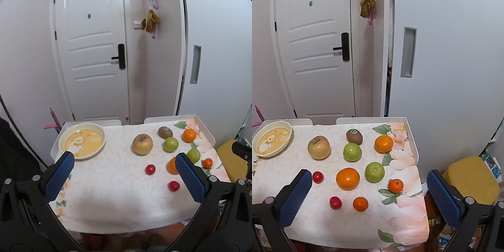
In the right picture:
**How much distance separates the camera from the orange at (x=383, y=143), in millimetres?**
405 mm

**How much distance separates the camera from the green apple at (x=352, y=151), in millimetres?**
369 mm

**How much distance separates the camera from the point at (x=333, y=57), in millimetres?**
1095 mm

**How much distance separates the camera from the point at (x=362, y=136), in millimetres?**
481 mm

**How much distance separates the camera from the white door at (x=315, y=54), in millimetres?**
1046 mm

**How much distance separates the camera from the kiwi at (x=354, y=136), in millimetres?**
432 mm

